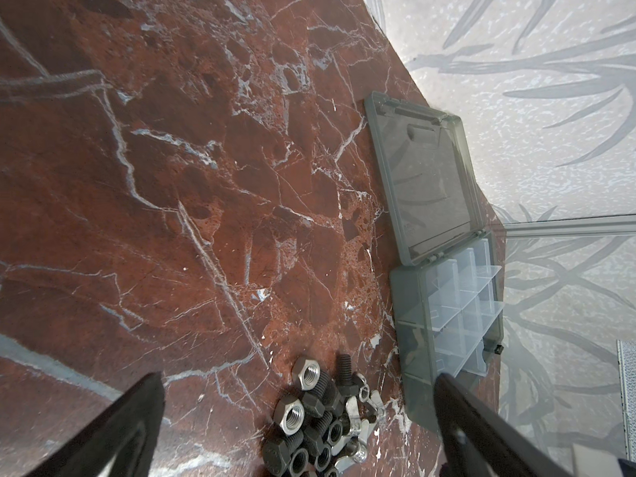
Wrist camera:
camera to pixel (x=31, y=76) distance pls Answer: The camera sees pixel (x=31, y=76) at a depth of 127 mm.
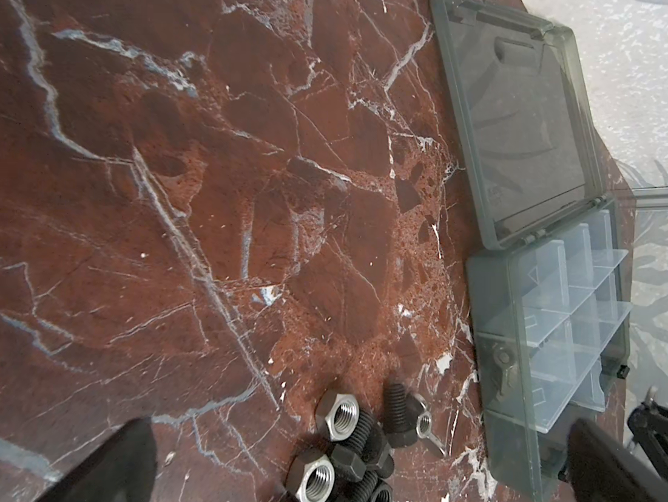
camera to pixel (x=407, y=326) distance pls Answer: The camera sees pixel (x=407, y=326) at a depth of 299 mm.
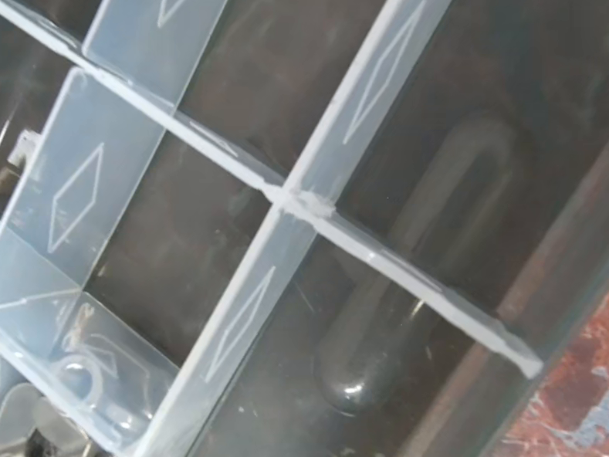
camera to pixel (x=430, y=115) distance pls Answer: The camera sees pixel (x=430, y=115) at a depth of 162 mm.
